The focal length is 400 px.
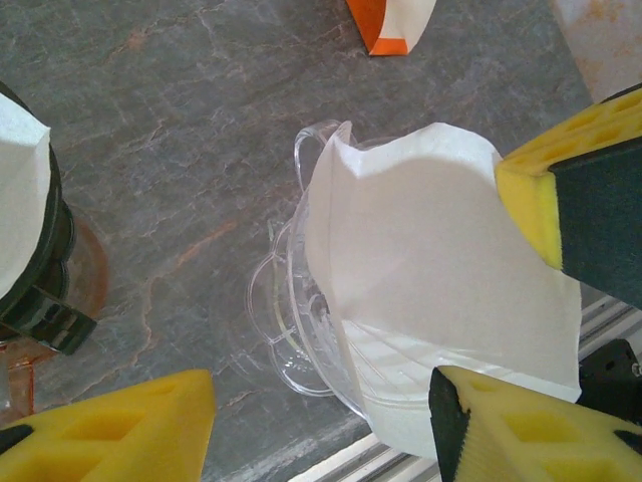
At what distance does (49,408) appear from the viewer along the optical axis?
0.783 feet

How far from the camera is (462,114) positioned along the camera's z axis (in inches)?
17.06

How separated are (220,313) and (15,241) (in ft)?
0.628

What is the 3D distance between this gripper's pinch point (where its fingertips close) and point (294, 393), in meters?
0.217

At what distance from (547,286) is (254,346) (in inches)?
8.20

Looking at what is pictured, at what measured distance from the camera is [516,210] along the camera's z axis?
0.436ft

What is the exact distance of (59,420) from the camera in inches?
2.65

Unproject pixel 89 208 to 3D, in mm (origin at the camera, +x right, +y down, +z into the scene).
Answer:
(-158, -23, 273)

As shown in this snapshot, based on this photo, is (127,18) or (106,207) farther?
(127,18)

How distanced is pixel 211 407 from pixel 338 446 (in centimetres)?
23.8

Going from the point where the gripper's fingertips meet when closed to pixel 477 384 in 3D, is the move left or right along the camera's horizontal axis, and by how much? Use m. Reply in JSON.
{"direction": "right", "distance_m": 0.032}

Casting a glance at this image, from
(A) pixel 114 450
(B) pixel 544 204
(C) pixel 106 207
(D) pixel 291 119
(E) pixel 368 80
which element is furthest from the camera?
(E) pixel 368 80

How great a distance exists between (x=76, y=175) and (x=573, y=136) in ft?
0.958

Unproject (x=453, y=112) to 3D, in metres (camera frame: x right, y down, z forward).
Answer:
(0.151, -0.141, 0.430)

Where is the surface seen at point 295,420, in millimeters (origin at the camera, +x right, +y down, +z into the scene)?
(-15, 132, 291)

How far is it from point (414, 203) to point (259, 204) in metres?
0.203

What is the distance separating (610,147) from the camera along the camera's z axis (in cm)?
9.9

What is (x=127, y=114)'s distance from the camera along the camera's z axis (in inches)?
11.72

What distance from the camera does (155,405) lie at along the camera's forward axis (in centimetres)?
7.3

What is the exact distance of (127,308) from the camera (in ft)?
0.877

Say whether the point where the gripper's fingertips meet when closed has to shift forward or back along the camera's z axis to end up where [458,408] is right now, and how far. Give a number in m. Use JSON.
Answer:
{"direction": "back", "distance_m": 0.018}

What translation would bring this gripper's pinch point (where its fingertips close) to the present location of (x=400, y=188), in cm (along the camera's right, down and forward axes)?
(2.7, -5.3, 3.9)

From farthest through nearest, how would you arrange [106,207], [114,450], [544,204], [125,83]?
[125,83] → [106,207] → [544,204] → [114,450]

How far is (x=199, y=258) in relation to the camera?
0.293 metres

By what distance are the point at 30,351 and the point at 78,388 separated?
37 millimetres

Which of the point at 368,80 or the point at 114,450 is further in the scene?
the point at 368,80
